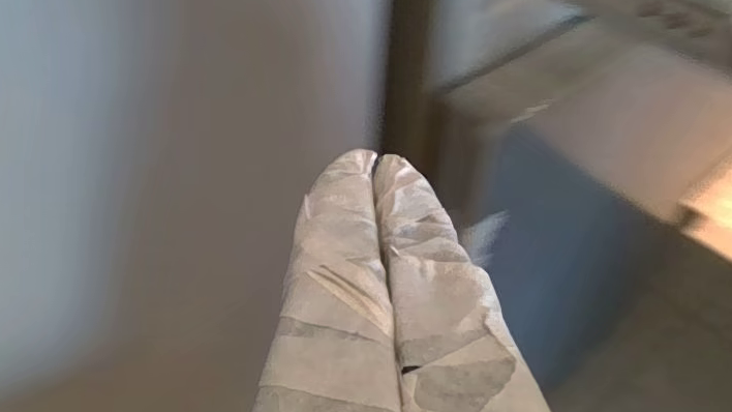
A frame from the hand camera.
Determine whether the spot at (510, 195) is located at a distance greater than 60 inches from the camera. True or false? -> False
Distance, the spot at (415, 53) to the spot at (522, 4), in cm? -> 11.0 centimetres
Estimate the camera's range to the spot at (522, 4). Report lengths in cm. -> 58.9 centimetres
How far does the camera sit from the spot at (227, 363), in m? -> 0.642 metres
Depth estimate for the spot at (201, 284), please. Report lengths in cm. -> 54.0 centimetres
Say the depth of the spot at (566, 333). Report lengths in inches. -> 44.2 inches
